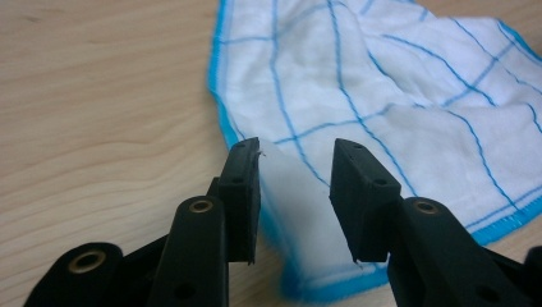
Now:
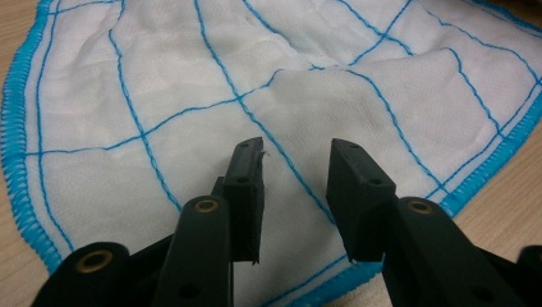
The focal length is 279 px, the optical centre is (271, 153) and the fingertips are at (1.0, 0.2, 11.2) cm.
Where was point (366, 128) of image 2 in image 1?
[459, 154]
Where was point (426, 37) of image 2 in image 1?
[506, 92]
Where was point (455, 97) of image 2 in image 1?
[529, 140]
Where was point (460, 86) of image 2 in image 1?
[534, 132]
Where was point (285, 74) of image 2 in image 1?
[398, 107]
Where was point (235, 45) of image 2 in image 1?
[359, 82]
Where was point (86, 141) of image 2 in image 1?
[260, 135]
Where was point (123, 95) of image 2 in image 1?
[280, 108]
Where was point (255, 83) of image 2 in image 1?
[372, 111]
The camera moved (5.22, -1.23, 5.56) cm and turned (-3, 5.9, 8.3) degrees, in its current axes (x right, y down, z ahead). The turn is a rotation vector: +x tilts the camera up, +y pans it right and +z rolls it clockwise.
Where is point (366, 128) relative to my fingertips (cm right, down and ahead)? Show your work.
Match in image 1: (459, 154)
Lens distortion: too large to triangulate
Depth ≈ 12.8 cm
Right of the camera = (x − centre x) × depth / focal length = (366 − 271) × 12.8 / 279 = 4.4 cm
Down from the camera = (y − centre y) × depth / focal length = (128 − 153) × 12.8 / 279 = -1.1 cm
From the fingertips = (right, down, depth) − fingertips = (4.4, -1.1, 12.8) − (1.0, 0.2, 11.2) = (3.4, -1.3, 1.6) cm
Would closing now pinch that exact spot? no
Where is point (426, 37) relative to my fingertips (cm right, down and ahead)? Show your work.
Match in image 1: (506, 92)
Lens distortion: small
Without the rotation = (506, 92) rotated by (3, -5.9, -8.3) degrees = (453, 52)
Disparity in x = 453 − 426 = 27 px
Pixels from centre = 453 − 271 = 182 px
Depth = (focal length × move right − pixels from centre × move ahead) / disparity = (279 × 5.22 − 182 × 5.56) / 27 = (1456.38 − 1011.92) / 27 = 444.46 / 27 = 16.5 cm
Right of the camera = (x − centre x) × depth / focal length = (426 − 271) × 16.5 / 279 = 9.2 cm
Down from the camera = (y − centre y) × depth / focal length = (37 − 153) × 16.5 / 279 = -6.9 cm
From the fingertips = (right, down, depth) − fingertips = (9.2, -6.9, 16.5) − (1.0, 0.2, 11.2) = (8.2, -7.1, 5.3) cm
Would closing now pinch that exact spot? no
